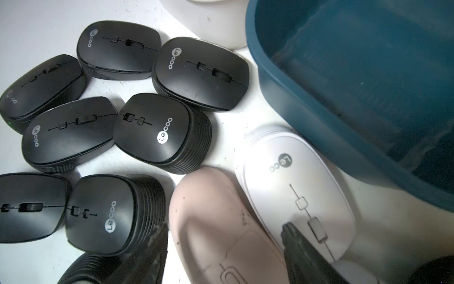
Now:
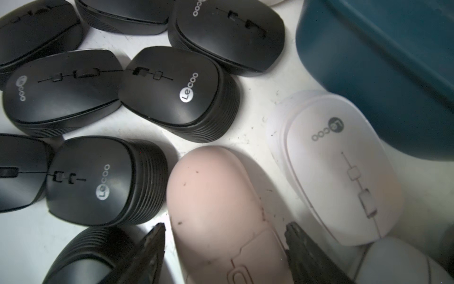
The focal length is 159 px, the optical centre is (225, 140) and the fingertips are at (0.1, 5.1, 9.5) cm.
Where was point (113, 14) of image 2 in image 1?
[107, 68]
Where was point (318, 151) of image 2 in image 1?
[269, 184]
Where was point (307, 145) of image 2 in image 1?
[260, 179]
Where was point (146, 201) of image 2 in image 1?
[146, 232]
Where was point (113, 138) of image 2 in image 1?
[117, 176]
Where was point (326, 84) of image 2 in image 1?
[285, 119]
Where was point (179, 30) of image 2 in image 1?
[158, 81]
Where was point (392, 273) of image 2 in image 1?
out of view
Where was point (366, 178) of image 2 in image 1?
[314, 207]
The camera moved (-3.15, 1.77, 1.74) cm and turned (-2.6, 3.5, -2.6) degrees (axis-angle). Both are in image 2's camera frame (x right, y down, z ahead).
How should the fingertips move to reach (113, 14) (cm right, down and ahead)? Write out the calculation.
Match in image 1: (107, 68)
Lens distortion: small
Corrected for the turn = (107, 68) rotated by (2.6, -3.5, 2.6) degrees = (92, 49)
Disparity in y = 49 - 14 = 35 px
Pixels from centre = 49 - 140 = -91 px
Depth = (focal length * move down - pixels from centre * move ahead) / disparity = (159 * 1.77 - (-91) * 1.74) / 35 = (281.43 - (-158.34)) / 35 = 439.77 / 35 = 12.6 cm
Right of the camera ~ -9.0 cm
Down from the camera ~ -9.3 cm
From the fingertips = (right, down, depth) - fingertips = (-9.0, -9.3, 12.6) - (0.1, 5.1, 9.5) = (-9.1, -14.4, 3.1) cm
Between the fingers? no
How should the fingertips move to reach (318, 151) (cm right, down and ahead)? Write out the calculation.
Match in image 1: (269, 184)
Lens distortion: small
Corrected for the turn = (269, 184) rotated by (2.6, -3.5, 2.6) degrees = (256, 177)
Disparity in x = 256 - 318 = -62 px
Pixels from centre = 256 - 225 = 31 px
Depth = (focal length * move right - pixels from centre * move ahead) / disparity = (159 * (-3.15) - 31 * 1.74) / (-62) = (-500.85 - 53.94) / (-62) = -554.79 / (-62) = 8.9 cm
Right of the camera = (x - centre x) * depth / focal length = (318 - 225) * 8.9 / 159 = 5.2 cm
Down from the camera = (y - centre y) * depth / focal length = (151 - 140) * 8.9 / 159 = 0.6 cm
From the fingertips = (right, down, depth) - fingertips = (5.2, 0.6, 8.9) - (0.1, 5.1, 9.5) = (5.1, -4.5, -0.6) cm
Between the fingers? no
